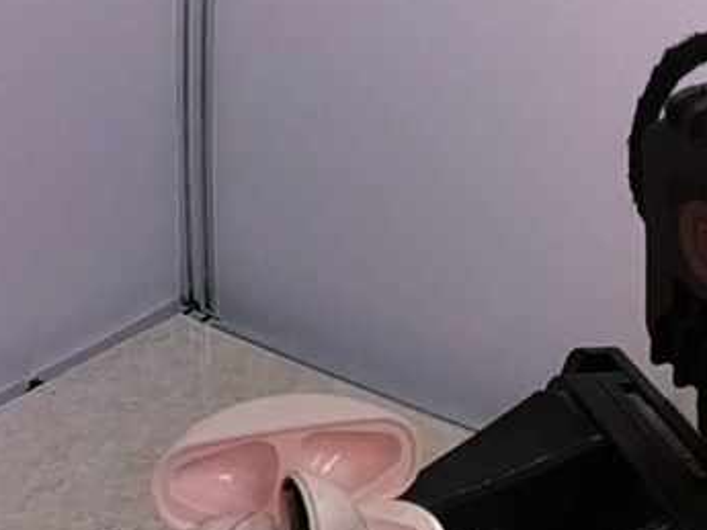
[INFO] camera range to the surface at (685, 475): 5 inches
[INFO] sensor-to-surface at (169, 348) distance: 30 inches
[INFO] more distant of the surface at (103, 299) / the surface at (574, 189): The surface at (103, 299)
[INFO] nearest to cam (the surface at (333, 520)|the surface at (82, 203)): The surface at (333, 520)
